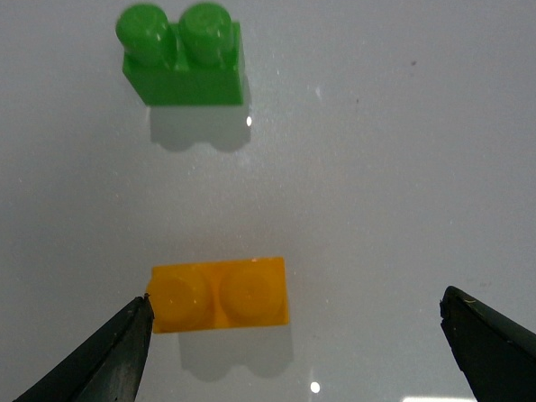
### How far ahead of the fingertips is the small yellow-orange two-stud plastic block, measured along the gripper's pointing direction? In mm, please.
About 40 mm.

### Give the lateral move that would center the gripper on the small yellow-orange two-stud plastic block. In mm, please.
Left 23 mm.

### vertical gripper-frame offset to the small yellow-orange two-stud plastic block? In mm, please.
Down 39 mm.

